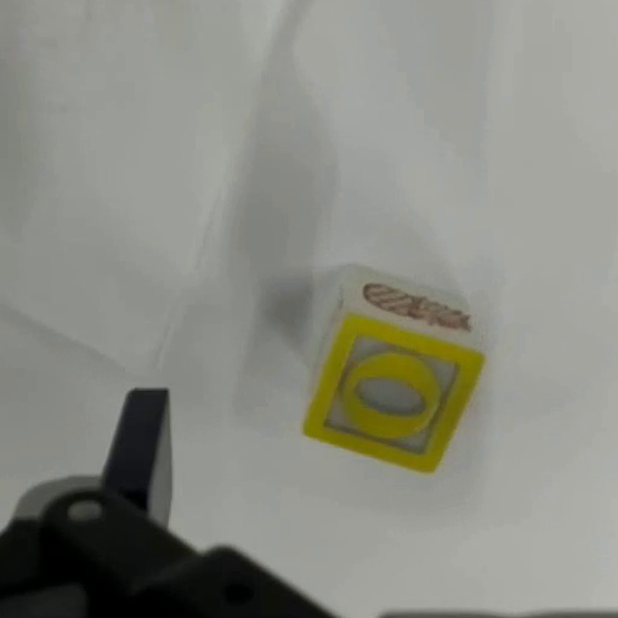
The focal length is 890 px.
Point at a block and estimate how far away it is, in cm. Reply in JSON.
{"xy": [401, 363], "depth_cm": 18.1}
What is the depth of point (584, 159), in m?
0.192
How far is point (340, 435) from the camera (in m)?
0.188
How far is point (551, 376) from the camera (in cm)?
21.2
